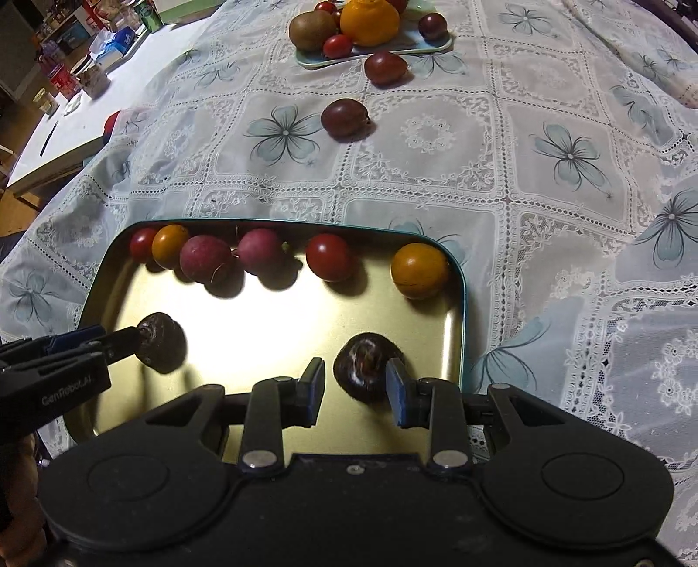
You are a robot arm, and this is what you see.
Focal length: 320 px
Prompt: camera to the surface at (x=503, y=85) distance pls
(in cm) No need to be exact.
Response: 26 cm, roughly.

Prompt: camera to the surface at (x=343, y=452) distance pls
(in cm) No need to be exact.
Response: 20 cm, roughly.

Prompt: camera to the surface at (x=327, y=242) distance pls
(in cm) No need to be exact.
Response: 22 cm, roughly.

